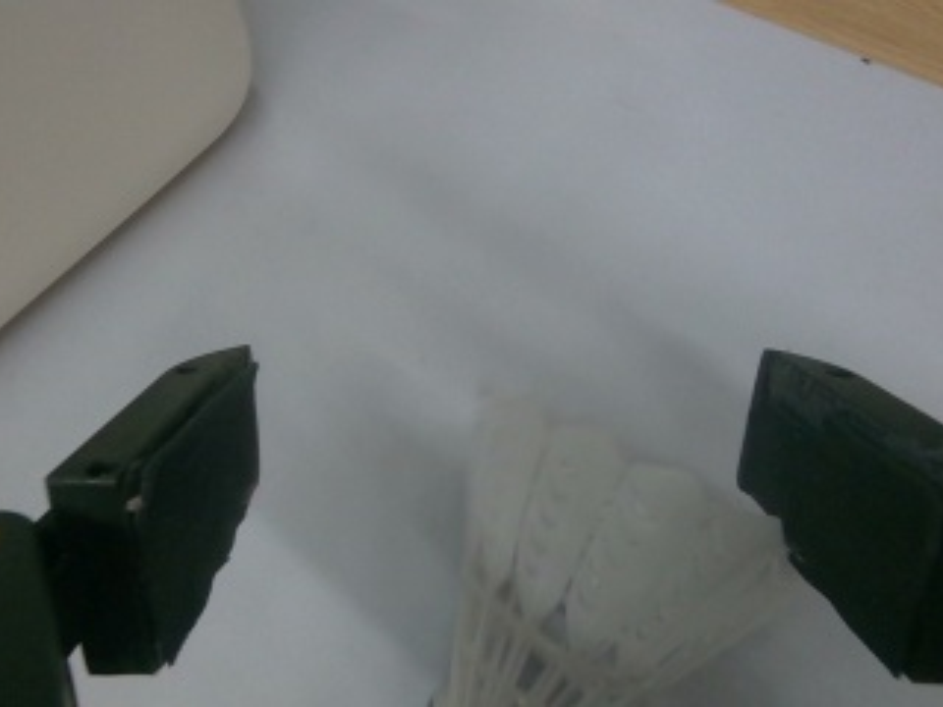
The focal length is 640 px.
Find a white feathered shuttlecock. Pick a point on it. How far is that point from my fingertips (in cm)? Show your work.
Where the fingertips would meet: at (485, 390), depth ≈ 11.2 cm
White feathered shuttlecock: at (626, 575), depth ≈ 12.2 cm
Ahead = object depth − fingertip depth = 12.2 − 11.2 = 1.0 cm
Right of the fingertips ≈ 2.8 cm
Down from the fingertips ≈ 3.6 cm
Straight-line distance = √(ahead² + right² + down²) = √(1.0² + 2.8² + 3.6²) = 4.7 cm
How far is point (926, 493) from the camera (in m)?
0.07
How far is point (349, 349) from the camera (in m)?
0.16
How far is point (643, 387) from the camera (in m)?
0.15
